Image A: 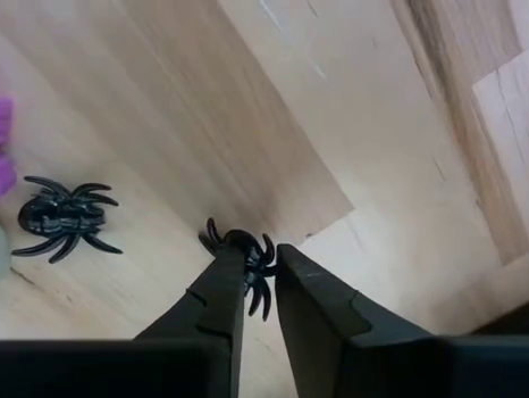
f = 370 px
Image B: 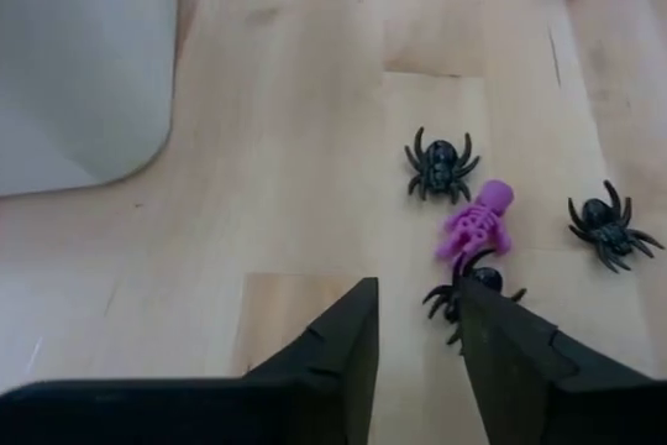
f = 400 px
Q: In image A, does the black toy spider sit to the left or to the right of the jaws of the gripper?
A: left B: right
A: A
